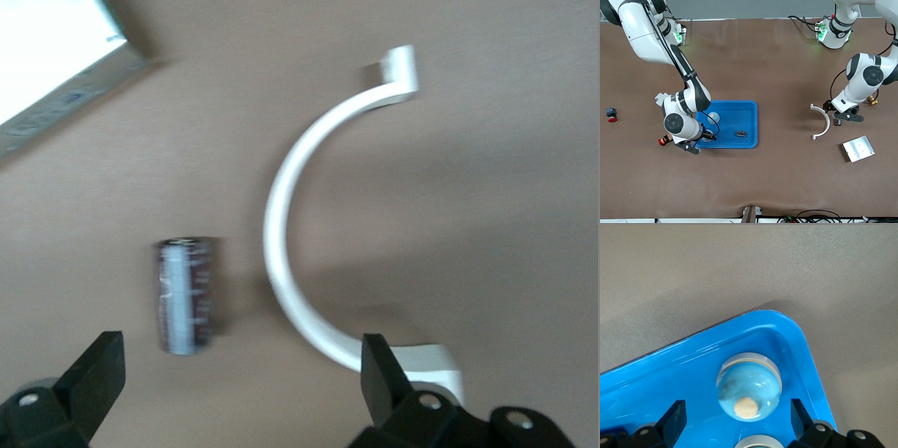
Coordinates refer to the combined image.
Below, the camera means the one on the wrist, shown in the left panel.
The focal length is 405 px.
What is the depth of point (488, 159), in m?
0.235
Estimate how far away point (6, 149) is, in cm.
23.5
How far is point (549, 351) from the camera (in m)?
0.244
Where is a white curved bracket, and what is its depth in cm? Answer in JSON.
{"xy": [276, 243], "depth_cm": 21.8}
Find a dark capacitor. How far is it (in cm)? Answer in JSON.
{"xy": [187, 295], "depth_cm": 21.7}
